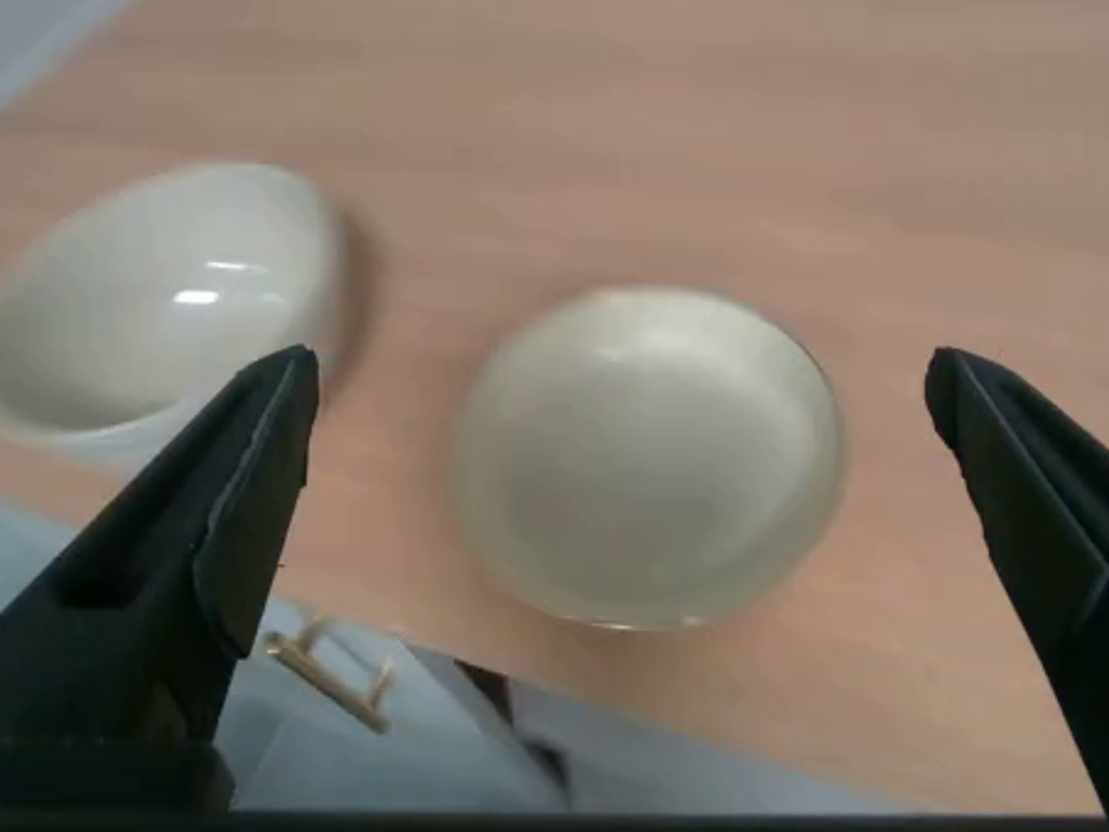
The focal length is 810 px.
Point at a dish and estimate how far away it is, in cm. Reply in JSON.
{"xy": [646, 452], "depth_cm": 31.3}
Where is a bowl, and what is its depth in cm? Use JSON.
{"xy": [155, 295], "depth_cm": 37.4}
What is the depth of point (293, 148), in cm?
48.7
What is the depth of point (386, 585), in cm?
30.4
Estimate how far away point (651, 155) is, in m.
0.419
